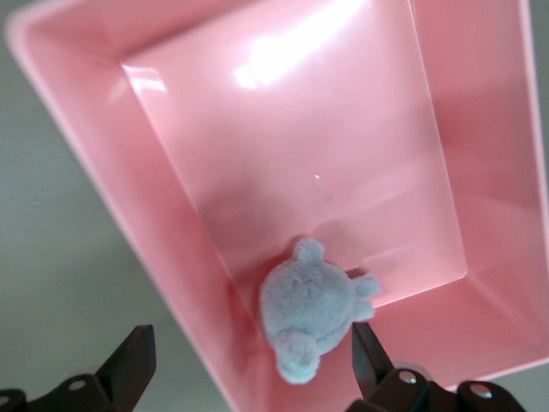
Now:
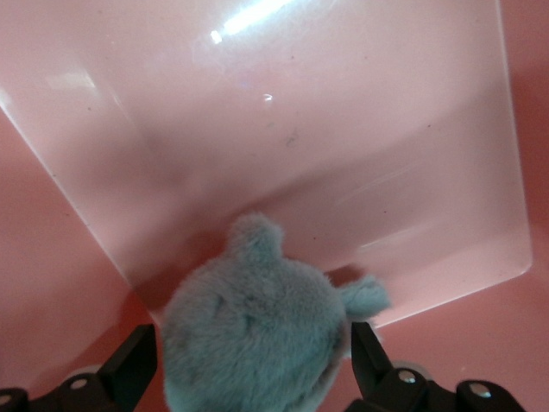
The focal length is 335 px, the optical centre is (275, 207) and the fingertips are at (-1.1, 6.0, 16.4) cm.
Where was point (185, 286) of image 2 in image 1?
[273, 274]
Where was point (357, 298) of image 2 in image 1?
[362, 285]
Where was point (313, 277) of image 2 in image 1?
[339, 272]
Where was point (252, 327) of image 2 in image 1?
[311, 293]
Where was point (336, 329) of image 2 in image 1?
[350, 299]
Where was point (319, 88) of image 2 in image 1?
[345, 173]
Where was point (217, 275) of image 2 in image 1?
[291, 269]
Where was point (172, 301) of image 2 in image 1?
[265, 283]
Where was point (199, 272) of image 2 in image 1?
[280, 267]
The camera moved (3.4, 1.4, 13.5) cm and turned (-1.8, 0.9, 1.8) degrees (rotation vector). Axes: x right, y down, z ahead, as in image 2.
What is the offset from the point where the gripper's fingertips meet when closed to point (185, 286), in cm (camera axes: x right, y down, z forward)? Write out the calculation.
Same point in image 1: (273, 274)
Lens distortion: small
Corrected for the turn = (273, 274) rotated by (1.8, -0.9, -1.8) degrees = (270, 263)
Parallax in x = 270 - 185 = 85 px
Pixels from centre = 270 - 275 = -5 px
Depth = (focal length × move right - pixels from centre × move ahead) / parallax = (335 × 3.4 - (-5) × 13.5) / 85 = (1139 - (-67.5)) / 85 = 1206.5 / 85 = 14.2 cm
Right of the camera = (x - centre x) × depth / focal length = (185 - 275) × 14.2 / 335 = -3.8 cm
Down from the camera = (y - centre y) × depth / focal length = (286 - 207) × 14.2 / 335 = 3.3 cm
From the fingertips = (right, down, depth) - fingertips = (-3.8, 3.3, 14.2) - (-1.1, 6.0, 16.4) = (-2.7, -2.7, -2.2) cm
Would closing now pinch that exact spot? no
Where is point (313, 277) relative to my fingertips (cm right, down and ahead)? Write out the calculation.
Same point in image 1: (339, 272)
Lens distortion: small
Corrected for the turn = (339, 272) rotated by (1.8, -0.9, -1.8) degrees = (335, 259)
Parallax in x = 335 - 313 = 22 px
Pixels from centre = 335 - 275 = 60 px
Depth = (focal length × move right - pixels from centre × move ahead) / parallax = (335 × 3.4 - 60 × 13.5) / 22 = (1139 - 810) / 22 = 329 / 22 = 15.0 cm
Right of the camera = (x - centre x) × depth / focal length = (313 - 275) × 15.0 / 335 = 1.7 cm
Down from the camera = (y - centre y) × depth / focal length = (277 - 207) × 15.0 / 335 = 3.1 cm
From the fingertips = (right, down, depth) - fingertips = (1.7, 3.1, 15.0) - (-1.1, 6.0, 16.4) = (2.8, -2.9, -1.4) cm
Would closing now pinch that exact spot? no
